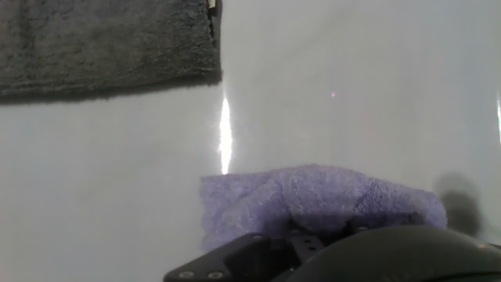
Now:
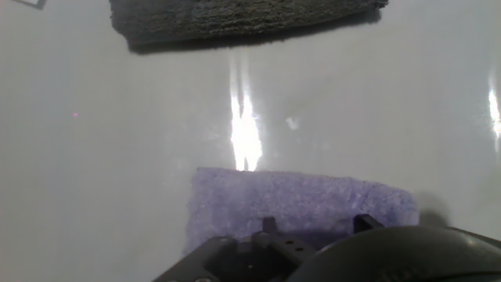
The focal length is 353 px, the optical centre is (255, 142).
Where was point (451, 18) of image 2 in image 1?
[302, 84]
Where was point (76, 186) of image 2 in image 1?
out of view
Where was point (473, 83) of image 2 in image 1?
[320, 160]
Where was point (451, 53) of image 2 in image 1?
[297, 125]
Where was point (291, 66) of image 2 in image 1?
[114, 129]
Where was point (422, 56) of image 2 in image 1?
[264, 126]
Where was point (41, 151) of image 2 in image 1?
out of view
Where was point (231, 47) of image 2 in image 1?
[47, 103]
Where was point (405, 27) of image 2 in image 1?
[248, 91]
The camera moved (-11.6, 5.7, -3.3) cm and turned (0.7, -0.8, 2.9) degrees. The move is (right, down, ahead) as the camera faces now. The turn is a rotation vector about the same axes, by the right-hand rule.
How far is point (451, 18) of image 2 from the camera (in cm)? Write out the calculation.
Match in image 1: (302, 84)
Lens distortion: small
Without the rotation = (302, 84) rotated by (-0.7, 0.8, -2.9) degrees = (304, 86)
Parallax in x = 304 - 451 = -147 px
Pixels from centre = 304 - 255 = 49 px
Depth = (focal length * move right - pixels from centre * move ahead) / parallax = (353 * (-11.6) - 49 * (-3.3)) / (-147) = (-4094.8 - (-161.7)) / (-147) = -3933.1 / (-147) = 26.8 cm
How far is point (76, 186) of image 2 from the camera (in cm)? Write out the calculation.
Match in image 1: out of view, so can't triangulate
Estimated depth ≈ 25.6 cm
